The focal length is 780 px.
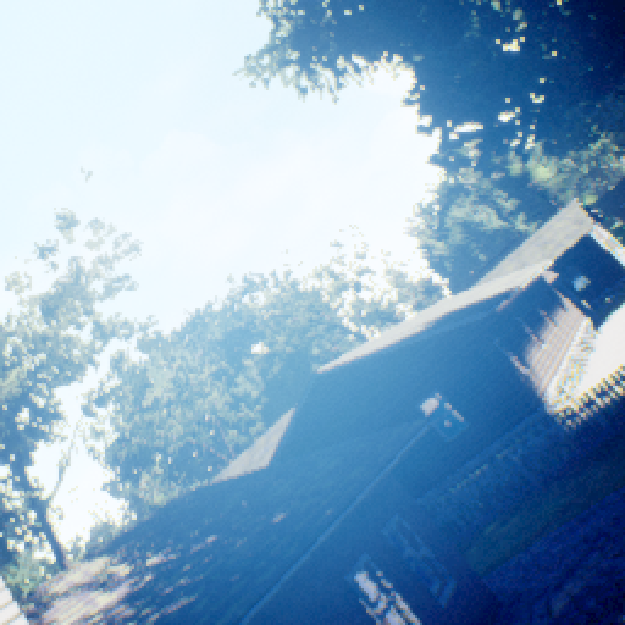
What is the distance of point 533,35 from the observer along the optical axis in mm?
27371

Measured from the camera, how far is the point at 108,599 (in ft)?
41.1

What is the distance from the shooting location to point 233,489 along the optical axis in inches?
713

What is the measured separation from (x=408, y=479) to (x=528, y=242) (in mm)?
33460

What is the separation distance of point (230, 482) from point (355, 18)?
1879 cm

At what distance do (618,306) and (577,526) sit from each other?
1455 inches

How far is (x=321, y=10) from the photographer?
3050cm

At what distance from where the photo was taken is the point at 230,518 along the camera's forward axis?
595 inches

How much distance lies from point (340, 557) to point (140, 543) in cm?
425

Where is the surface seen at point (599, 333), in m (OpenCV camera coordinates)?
(14.88, 0.69, 46.78)

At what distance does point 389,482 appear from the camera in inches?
690

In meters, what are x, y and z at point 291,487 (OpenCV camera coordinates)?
(-0.57, 3.29, 15.91)

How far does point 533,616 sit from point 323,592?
14.0 ft

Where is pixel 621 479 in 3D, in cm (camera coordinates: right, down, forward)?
(637, 342, 1917)

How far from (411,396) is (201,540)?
16.6 meters

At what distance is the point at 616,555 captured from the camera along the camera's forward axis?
1529cm

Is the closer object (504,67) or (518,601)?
(518,601)

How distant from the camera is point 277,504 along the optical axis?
585 inches

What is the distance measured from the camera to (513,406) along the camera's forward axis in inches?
1131
